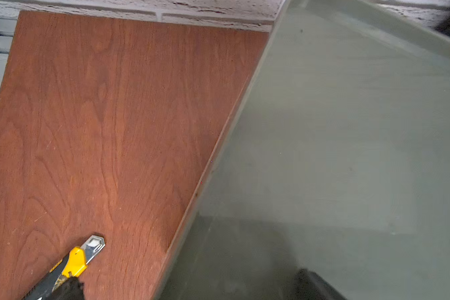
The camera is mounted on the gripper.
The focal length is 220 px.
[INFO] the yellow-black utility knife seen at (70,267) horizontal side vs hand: Left.
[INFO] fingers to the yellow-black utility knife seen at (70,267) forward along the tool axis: 12.3 centimetres.
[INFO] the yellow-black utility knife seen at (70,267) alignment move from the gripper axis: Left 14.9 centimetres and down 14.9 centimetres.
